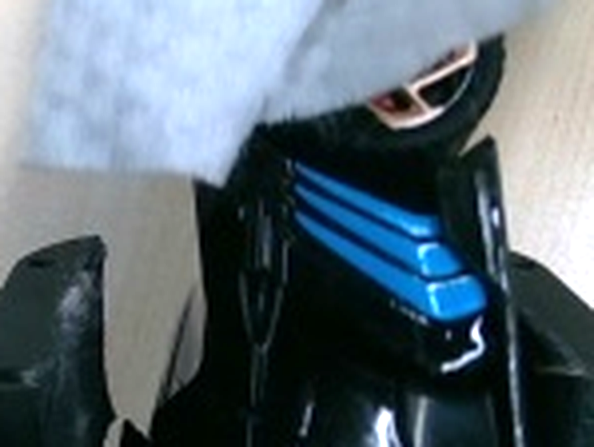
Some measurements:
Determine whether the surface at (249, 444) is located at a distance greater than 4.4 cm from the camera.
yes
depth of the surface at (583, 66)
about 15.0 cm
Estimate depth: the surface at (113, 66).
about 6.8 cm
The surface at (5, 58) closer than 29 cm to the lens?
yes
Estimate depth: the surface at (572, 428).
about 7.2 cm
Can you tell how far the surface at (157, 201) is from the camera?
about 13.8 cm
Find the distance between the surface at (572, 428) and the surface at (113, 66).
about 4.7 cm
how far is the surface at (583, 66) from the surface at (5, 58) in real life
about 9.7 cm
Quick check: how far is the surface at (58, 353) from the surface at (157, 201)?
about 6.4 cm
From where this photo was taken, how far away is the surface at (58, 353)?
about 7.6 cm
